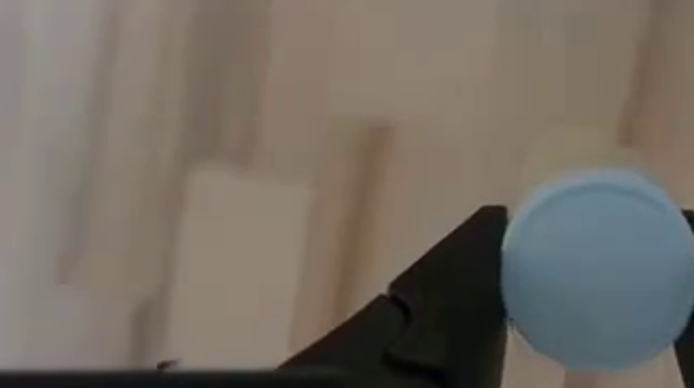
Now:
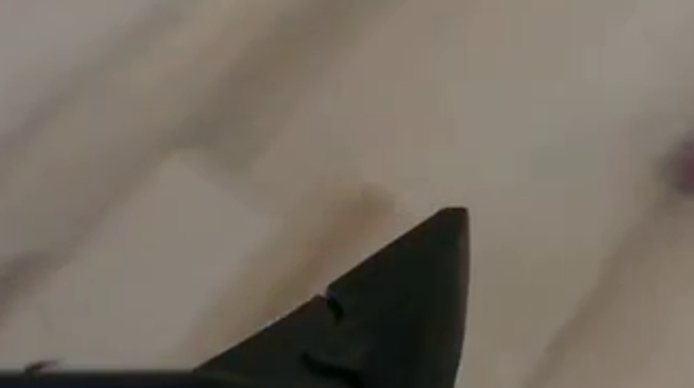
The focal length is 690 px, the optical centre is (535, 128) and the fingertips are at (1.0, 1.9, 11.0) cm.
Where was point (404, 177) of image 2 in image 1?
[398, 96]
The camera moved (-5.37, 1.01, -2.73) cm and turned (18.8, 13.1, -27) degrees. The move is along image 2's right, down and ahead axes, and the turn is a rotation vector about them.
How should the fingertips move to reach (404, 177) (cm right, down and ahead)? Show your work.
In image 1: (398, 96)
Lens distortion: small
Without the rotation = (398, 96) rotated by (-18.8, -13.1, 27) degrees = (200, 220)
Disparity in x = 200 - 404 = -204 px
Pixels from centre = 200 - 535 = -335 px
Depth = (focal length * move right - pixels from centre * move ahead) / disparity = (690 * (-5.37) - (-335) * (-2.73)) / (-204) = (-3705.3 - 914.55) / (-204) = -4619.85 / (-204) = 22.6 cm
Right of the camera = (x - centre x) * depth / focal length = (404 - 535) * 22.6 / 690 = -4.3 cm
Down from the camera = (y - centre y) * depth / focal length = (177 - 128) * 22.6 / 690 = 1.6 cm
Offset = (right, down, depth) - fingertips = (-4.3, 1.6, 22.6) - (1.0, 1.9, 11.0) = (-5.3, -0.3, 11.6) cm
Between the fingers? no
